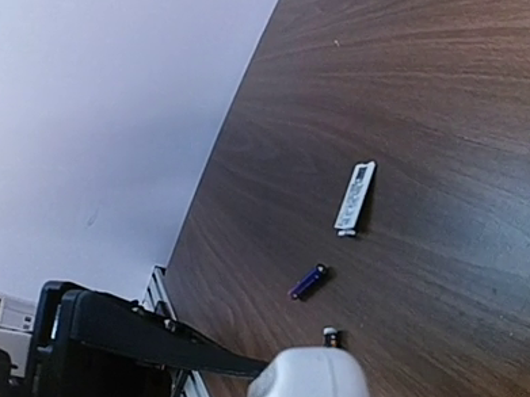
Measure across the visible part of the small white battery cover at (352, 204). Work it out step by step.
Physical span ~ 6.2 cm
Opposite edges: (342, 236), (365, 163)
Span in the image = sqrt((365 - 342)**2 + (236 - 163)**2) = 77 px
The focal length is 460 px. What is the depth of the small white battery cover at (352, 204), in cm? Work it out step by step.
Distance from the camera = focal length * physical span / span in the image = 460 * 6.2 / 77 = 37.0 cm
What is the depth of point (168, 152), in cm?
74.7
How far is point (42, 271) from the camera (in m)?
0.709
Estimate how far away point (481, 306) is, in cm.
23.4
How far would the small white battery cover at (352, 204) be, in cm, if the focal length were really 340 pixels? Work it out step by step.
Distance from the camera = focal length * physical span / span in the image = 340 * 6.2 / 77 = 27.4 cm
